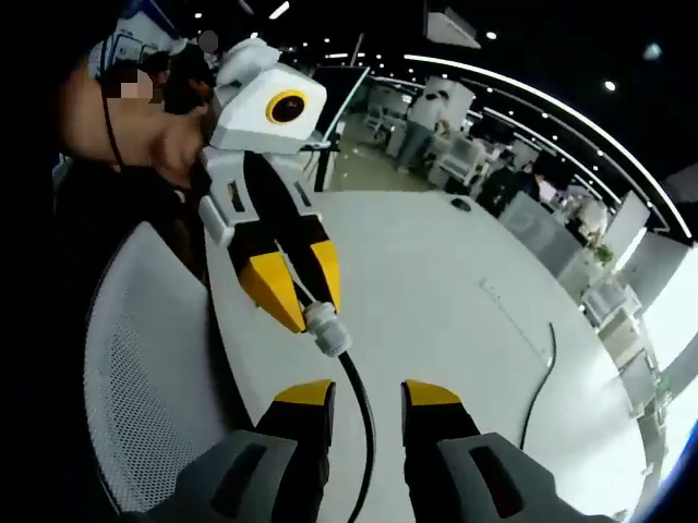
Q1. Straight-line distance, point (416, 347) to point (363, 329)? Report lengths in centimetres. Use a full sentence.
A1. Between point (416, 347) and point (363, 329), the distance is 9.3 centimeters.

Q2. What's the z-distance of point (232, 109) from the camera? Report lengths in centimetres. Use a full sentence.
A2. The distance between the lens and point (232, 109) is 9.0 centimeters.

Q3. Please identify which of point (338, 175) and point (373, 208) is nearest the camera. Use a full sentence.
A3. Comparing how far point (338, 175) and point (373, 208) are from the camera, the nearer is point (373, 208).

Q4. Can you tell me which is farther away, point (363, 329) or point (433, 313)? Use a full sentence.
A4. Of point (363, 329) and point (433, 313), the more remote from the camera is point (433, 313).

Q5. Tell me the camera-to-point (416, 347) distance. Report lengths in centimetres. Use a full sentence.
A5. The camera sees point (416, 347) at a depth of 36.0 centimeters.

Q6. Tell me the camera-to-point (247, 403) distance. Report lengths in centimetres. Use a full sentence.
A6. Point (247, 403) lies at roughly 22.4 centimeters from the camera.

